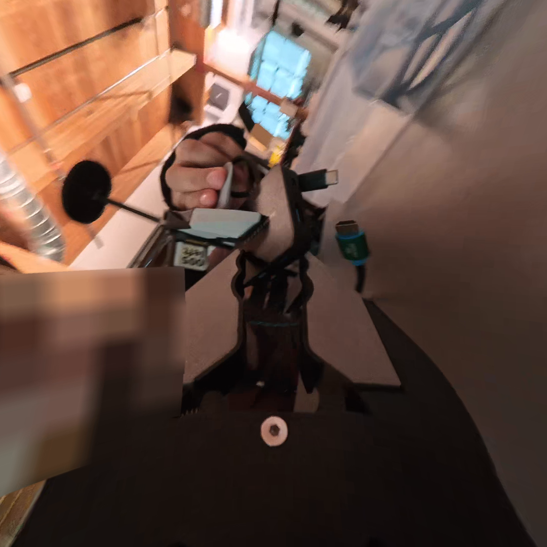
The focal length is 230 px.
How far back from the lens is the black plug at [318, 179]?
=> 14.2 centimetres.
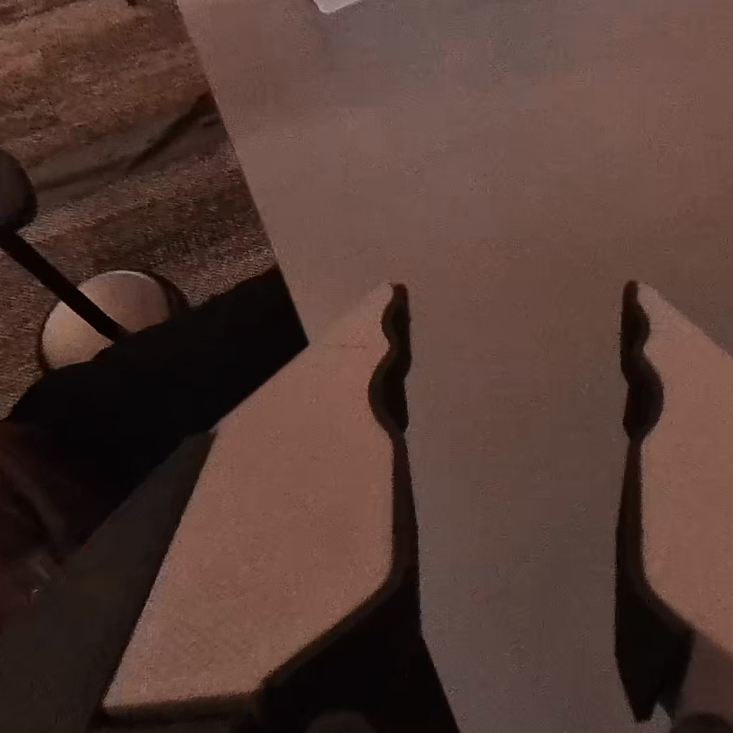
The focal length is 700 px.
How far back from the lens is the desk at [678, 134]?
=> 32.3 centimetres.
